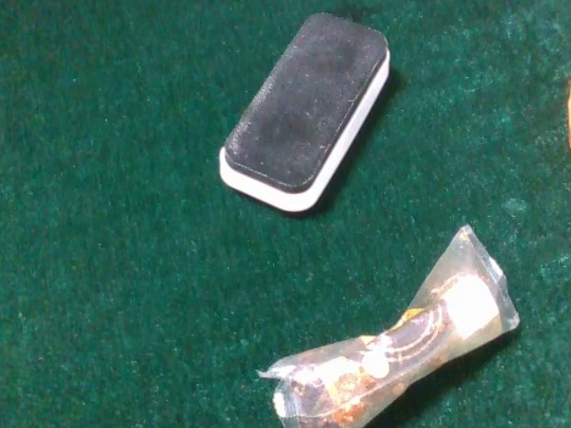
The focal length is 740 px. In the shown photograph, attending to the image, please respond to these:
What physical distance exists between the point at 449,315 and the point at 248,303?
10.4 cm

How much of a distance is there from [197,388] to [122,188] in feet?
0.417

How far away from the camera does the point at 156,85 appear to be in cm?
46.6

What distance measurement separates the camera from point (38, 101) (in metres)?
0.459

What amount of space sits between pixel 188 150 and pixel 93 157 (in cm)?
5.6

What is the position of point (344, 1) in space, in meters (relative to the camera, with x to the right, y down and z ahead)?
(0.040, -0.145, 0.506)

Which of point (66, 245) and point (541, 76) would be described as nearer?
point (66, 245)

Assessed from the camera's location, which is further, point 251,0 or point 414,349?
point 251,0

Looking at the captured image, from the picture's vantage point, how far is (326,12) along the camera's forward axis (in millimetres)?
501

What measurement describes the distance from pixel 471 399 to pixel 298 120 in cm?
17.4

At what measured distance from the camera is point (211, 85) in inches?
18.38

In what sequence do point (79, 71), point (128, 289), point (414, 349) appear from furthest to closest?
point (79, 71) > point (128, 289) > point (414, 349)

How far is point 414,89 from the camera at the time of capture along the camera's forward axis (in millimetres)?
467

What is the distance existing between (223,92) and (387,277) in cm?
15.9

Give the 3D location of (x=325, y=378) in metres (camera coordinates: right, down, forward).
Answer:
(0.017, 0.073, 0.331)

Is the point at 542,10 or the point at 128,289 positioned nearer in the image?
the point at 128,289

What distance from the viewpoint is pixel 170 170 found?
1.423 feet

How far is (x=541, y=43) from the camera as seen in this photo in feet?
1.597

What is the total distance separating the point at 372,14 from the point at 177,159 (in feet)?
0.564

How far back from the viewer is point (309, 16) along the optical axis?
1.634 ft

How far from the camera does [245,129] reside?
1.375ft

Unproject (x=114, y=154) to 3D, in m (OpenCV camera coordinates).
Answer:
(-0.102, -0.036, 0.439)

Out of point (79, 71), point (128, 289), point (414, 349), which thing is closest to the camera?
point (414, 349)
